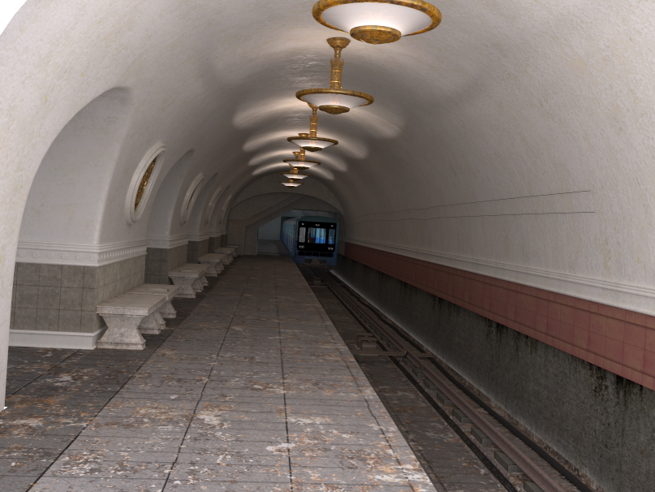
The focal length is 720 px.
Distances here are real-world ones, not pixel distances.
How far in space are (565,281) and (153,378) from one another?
16.0 feet

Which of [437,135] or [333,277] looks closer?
[437,135]

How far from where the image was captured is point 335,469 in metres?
4.83

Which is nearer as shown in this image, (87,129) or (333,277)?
(87,129)

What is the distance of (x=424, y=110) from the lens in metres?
11.4

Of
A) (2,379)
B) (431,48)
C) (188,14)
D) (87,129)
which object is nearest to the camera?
(2,379)

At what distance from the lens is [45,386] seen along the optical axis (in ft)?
21.7

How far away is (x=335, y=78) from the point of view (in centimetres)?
911

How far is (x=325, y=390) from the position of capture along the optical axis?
23.3 ft

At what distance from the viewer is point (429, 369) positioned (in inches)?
503

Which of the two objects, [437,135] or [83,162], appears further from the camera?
[437,135]

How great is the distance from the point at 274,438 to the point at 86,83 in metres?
3.26

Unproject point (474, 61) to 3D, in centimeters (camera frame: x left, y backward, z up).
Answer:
(-169, -820, 213)

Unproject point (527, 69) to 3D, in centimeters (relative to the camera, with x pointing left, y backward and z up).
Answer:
(-209, -742, 184)

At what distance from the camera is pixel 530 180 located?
9.29 meters

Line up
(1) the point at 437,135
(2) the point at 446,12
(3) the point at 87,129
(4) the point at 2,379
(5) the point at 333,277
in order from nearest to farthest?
(4) the point at 2,379, (2) the point at 446,12, (3) the point at 87,129, (1) the point at 437,135, (5) the point at 333,277

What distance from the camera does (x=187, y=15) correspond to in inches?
258

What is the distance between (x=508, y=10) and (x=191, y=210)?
11.2 metres

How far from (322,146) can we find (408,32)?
27.5 feet

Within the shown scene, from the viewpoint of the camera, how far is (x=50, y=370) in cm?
730

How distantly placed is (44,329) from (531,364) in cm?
631

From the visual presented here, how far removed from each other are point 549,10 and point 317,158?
18.7m

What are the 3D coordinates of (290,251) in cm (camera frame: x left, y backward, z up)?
(207, -4104, -30)
